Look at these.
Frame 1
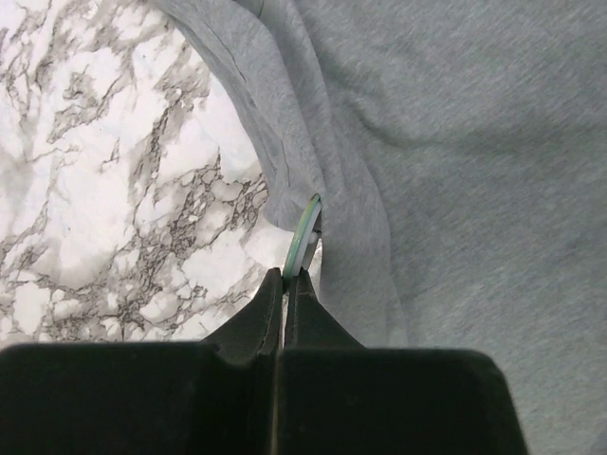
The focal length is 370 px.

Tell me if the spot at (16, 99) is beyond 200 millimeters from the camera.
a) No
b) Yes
b) Yes
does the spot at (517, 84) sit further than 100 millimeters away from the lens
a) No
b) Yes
b) Yes
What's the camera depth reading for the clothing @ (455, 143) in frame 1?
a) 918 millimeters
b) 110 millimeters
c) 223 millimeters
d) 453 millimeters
c) 223 millimeters
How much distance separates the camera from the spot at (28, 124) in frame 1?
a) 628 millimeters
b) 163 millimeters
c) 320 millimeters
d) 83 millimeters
c) 320 millimeters
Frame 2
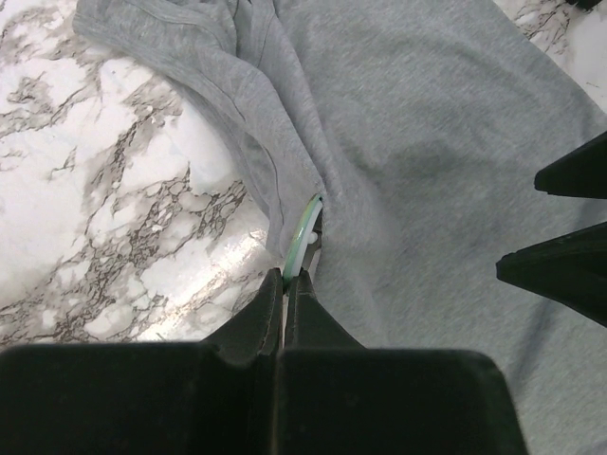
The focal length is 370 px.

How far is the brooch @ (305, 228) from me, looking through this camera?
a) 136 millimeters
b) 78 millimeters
a) 136 millimeters
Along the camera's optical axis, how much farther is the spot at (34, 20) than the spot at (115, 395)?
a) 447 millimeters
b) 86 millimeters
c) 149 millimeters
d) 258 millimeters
d) 258 millimeters
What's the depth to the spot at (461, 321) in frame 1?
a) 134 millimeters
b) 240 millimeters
b) 240 millimeters
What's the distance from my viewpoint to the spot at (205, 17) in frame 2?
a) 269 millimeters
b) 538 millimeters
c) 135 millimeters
a) 269 millimeters
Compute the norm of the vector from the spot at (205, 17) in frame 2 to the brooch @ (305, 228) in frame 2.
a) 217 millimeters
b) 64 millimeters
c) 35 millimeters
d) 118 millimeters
a) 217 millimeters
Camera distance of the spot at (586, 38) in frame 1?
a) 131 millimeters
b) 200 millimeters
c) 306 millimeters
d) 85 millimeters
b) 200 millimeters
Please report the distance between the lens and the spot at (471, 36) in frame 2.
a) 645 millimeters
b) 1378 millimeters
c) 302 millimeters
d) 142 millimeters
c) 302 millimeters
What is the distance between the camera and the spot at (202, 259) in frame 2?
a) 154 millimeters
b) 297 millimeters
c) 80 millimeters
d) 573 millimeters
b) 297 millimeters
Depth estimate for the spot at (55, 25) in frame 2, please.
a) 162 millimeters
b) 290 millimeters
b) 290 millimeters
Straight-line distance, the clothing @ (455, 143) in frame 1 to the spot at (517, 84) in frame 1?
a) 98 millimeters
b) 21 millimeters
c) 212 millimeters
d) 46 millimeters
d) 46 millimeters
